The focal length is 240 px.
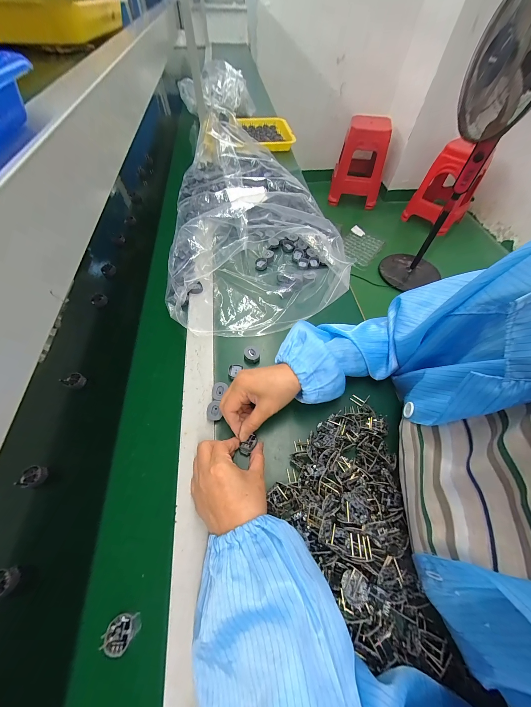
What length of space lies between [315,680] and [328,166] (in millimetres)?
2774

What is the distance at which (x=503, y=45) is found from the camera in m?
0.844

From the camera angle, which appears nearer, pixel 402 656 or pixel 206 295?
pixel 402 656

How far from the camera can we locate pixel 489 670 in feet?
0.558

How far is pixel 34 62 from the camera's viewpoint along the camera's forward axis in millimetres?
351

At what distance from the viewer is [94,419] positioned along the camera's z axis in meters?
0.454

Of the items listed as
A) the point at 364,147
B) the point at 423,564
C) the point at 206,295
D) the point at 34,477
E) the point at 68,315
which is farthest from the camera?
the point at 364,147

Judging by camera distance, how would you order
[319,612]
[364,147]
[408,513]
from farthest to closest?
[364,147] > [408,513] > [319,612]

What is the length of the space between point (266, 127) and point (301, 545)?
51.05 inches

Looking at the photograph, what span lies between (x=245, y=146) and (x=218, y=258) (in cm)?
36.1

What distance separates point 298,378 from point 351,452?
14.0 centimetres

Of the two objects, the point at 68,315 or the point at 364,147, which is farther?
the point at 364,147

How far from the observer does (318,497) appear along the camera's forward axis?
29.4 cm

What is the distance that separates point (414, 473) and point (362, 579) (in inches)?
4.82

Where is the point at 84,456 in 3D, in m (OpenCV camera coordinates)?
(-0.342, 0.195, 0.458)

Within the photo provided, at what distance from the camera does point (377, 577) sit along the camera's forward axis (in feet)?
0.838

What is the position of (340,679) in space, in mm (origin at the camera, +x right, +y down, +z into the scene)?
(56, 243, 181)

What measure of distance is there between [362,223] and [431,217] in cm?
53.4

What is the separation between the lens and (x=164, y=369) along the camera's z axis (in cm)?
44.0

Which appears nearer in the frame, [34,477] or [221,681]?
[221,681]

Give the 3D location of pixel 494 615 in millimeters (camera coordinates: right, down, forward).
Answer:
(166, 190, 176)

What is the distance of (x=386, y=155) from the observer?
1.926 meters

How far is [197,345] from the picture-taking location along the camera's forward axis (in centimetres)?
43.6
